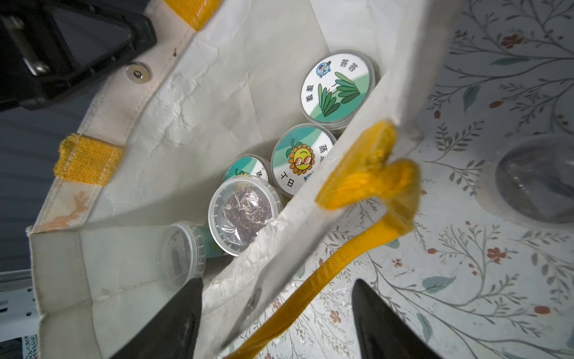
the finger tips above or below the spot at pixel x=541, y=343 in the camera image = Above.
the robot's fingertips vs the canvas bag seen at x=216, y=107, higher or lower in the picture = Lower.
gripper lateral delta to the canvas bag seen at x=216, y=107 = 6.9 centimeters to the left.
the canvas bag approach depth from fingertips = 16.0 centimeters.
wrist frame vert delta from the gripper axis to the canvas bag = 5.3 centimeters up.
